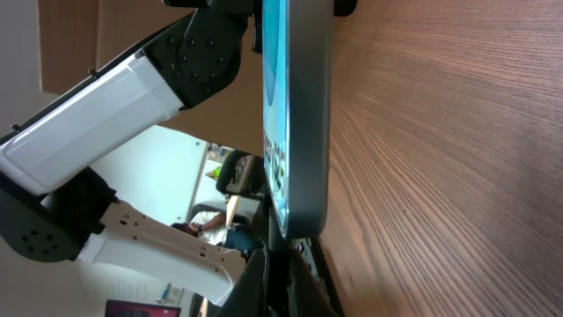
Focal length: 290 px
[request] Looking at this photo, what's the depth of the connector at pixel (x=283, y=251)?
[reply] 8.7 cm
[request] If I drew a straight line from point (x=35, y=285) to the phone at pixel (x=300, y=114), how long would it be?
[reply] 336.1 cm
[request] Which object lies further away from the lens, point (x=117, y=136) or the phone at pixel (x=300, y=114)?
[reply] Point (x=117, y=136)
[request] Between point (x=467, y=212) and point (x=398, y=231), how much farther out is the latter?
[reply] 7.8 cm
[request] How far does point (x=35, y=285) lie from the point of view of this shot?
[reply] 243.1 cm
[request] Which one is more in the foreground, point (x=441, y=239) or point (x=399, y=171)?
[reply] Point (x=441, y=239)
